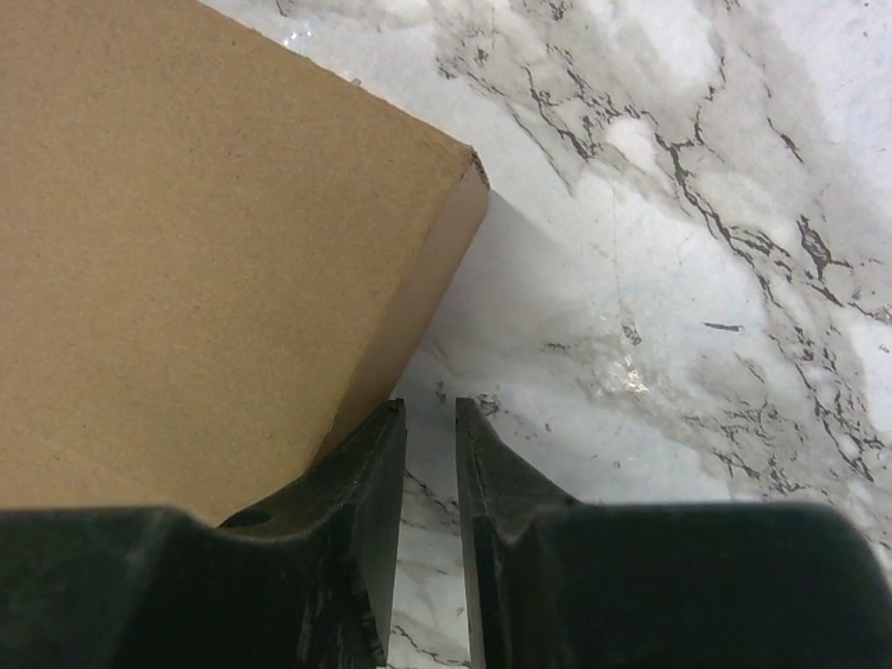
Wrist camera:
> For this image, determine the depth of the cardboard located at x=237, y=236. Give it in cm.
About 9.7 centimeters.
> Tell me the sideways distance I'd have to cover to line up with the cardboard located at x=237, y=236. Give it in cm.
Approximately 3.2 centimeters to the left.
